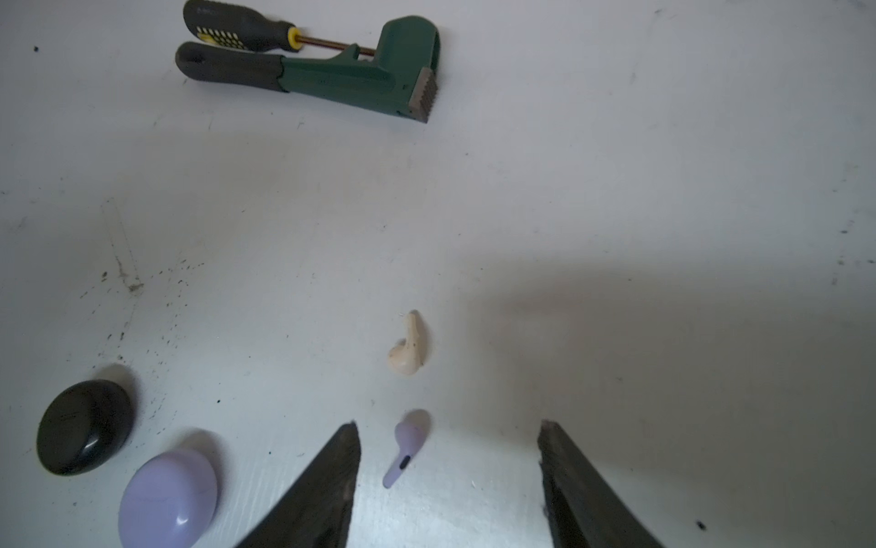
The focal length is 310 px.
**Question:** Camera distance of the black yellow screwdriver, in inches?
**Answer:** 9.3 inches.

